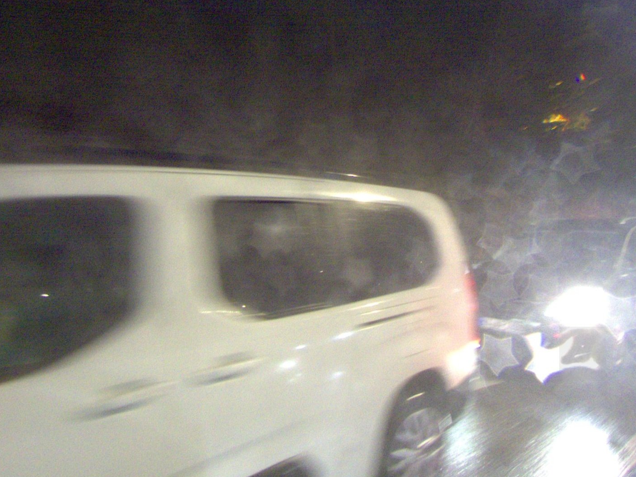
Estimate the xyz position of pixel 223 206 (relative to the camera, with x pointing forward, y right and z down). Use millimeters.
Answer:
(1812, -388, -127)

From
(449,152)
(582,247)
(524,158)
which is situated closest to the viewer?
(582,247)

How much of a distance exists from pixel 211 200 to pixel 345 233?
842 millimetres

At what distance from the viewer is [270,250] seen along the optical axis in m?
1.94

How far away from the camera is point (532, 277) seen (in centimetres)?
514

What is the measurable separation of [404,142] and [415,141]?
0.54 m

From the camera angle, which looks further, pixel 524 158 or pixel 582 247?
pixel 524 158

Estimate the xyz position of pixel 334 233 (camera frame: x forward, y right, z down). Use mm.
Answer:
(2178, 80, -24)

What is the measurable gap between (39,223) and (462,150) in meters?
20.7

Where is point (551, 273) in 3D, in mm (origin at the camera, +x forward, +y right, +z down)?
(5010, 2556, 368)

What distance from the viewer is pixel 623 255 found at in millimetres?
6306

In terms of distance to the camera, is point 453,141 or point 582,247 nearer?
point 582,247

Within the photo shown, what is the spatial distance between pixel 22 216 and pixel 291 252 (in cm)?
107

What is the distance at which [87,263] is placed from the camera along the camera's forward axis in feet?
5.17

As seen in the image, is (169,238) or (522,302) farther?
(522,302)

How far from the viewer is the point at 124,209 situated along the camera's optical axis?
1540mm

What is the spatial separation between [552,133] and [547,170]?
6.85 ft

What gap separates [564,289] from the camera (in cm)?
493

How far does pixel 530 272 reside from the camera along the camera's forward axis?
5099 millimetres

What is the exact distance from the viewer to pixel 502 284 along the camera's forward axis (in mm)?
5287

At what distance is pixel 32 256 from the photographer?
135 cm

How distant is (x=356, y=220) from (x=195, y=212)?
99cm

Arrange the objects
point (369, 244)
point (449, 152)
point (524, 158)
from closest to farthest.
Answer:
point (369, 244), point (449, 152), point (524, 158)
